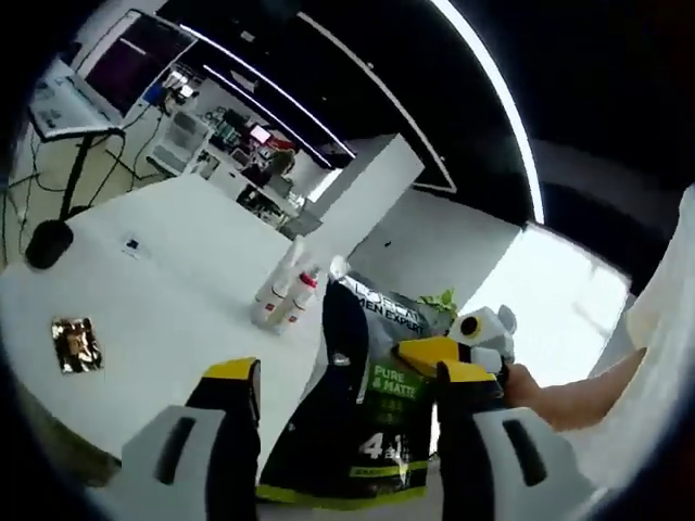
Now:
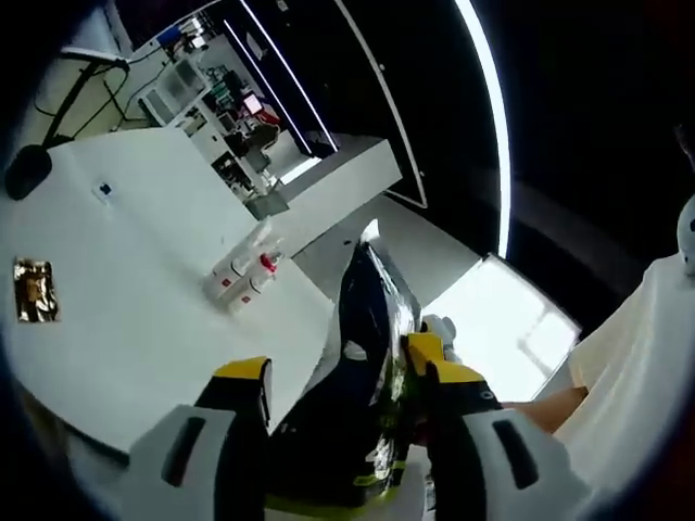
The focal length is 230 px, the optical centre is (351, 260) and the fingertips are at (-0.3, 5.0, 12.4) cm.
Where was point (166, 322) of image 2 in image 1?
[214, 354]
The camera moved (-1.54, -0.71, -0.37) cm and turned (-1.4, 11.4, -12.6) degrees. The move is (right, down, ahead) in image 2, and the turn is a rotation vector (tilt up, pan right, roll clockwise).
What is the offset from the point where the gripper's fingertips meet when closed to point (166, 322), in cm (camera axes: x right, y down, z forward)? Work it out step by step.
Same point in image 1: (214, 354)
Lens distortion: too large to triangulate
Depth: about 22.4 cm
Right of the camera: about -24.7 cm
Down from the camera: about 8.4 cm
From the fingertips = (right, down, depth) - fingertips = (-24.7, 8.4, 22.4) - (-0.3, 5.0, 12.4) = (-24.4, 3.4, 10.0) cm
Would the fingertips close on that exact spot? no
